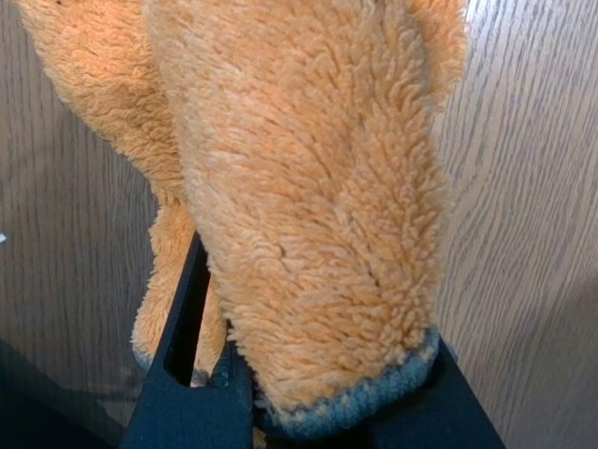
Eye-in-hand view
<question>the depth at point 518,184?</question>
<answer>It's 0.465 m away.</answer>
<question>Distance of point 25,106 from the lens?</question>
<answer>The depth is 0.413 m.</answer>
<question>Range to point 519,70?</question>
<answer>Maybe 0.429 m.</answer>
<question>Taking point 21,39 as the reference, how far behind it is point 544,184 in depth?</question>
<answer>by 0.071 m</answer>
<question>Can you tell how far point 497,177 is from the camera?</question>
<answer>Looks like 0.461 m.</answer>
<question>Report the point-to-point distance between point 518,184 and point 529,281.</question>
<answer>It comes to 0.092 m.</answer>
